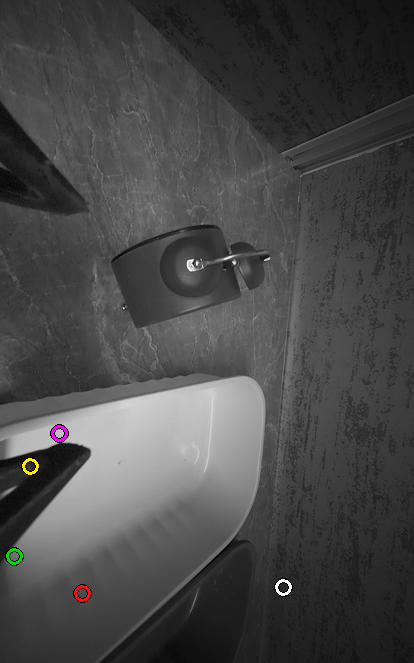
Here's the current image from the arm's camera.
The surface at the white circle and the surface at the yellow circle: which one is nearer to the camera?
surface at the yellow circle

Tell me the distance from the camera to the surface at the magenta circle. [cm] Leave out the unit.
17.1

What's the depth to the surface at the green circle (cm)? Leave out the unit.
15.7

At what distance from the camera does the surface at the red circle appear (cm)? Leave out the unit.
16.6

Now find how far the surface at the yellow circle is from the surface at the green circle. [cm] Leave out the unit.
14.5

